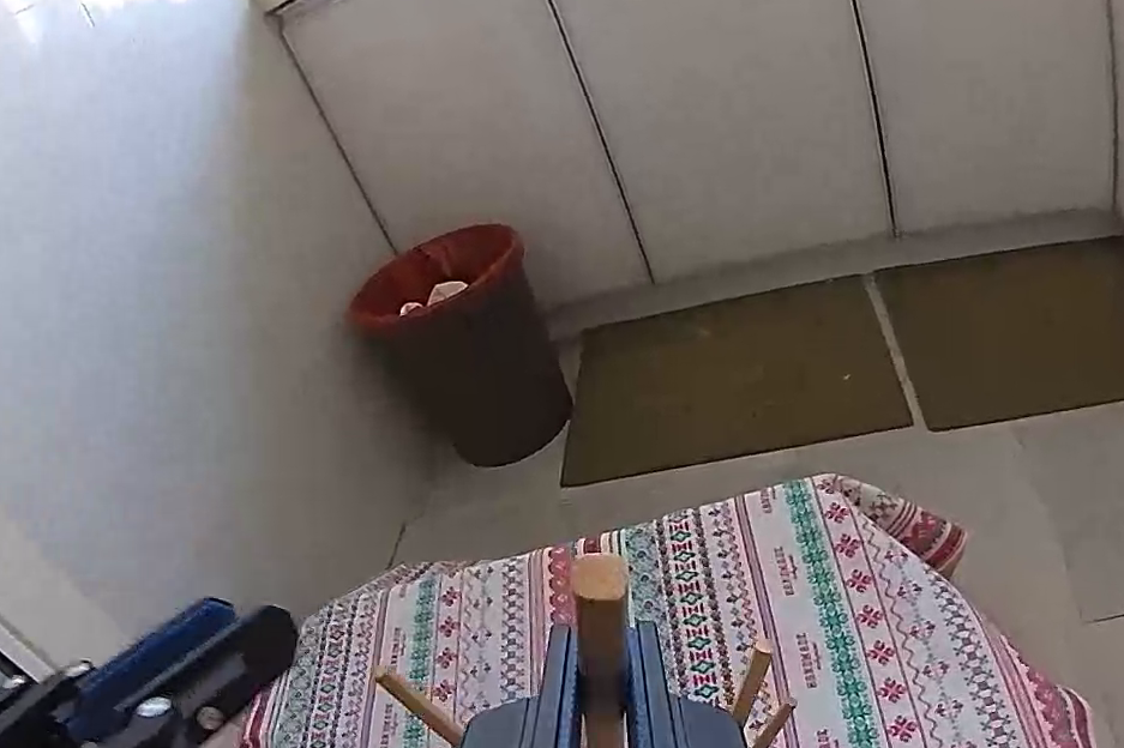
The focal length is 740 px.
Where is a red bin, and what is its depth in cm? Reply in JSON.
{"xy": [473, 356], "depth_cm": 98.1}
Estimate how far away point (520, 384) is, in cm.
104.6
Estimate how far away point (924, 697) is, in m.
0.409
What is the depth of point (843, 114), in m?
0.938
